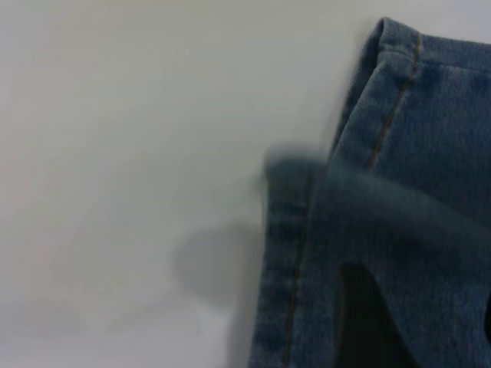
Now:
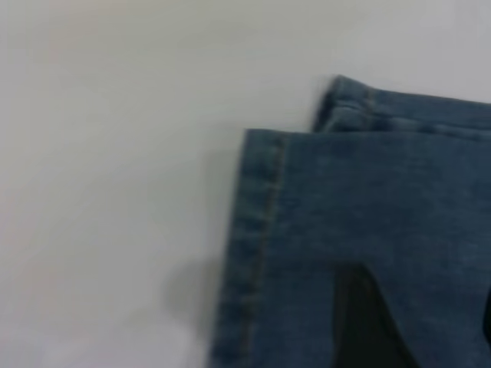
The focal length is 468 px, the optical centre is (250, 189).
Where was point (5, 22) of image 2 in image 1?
out of view
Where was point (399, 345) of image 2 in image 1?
on the gripper
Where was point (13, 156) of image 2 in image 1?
[50, 100]
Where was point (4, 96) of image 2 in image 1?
[39, 36]
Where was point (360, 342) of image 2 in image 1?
on the gripper
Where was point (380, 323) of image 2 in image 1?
on the gripper
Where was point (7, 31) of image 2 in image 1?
out of view
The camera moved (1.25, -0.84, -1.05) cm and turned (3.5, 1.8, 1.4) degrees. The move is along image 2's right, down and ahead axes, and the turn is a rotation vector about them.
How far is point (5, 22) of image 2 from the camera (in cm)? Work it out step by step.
Match in image 1: out of view, so can't triangulate
Depth ~ 21.9 cm
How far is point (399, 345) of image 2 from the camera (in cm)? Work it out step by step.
Match in image 1: it moves with the camera, so can't triangulate
Depth ~ 8.7 cm
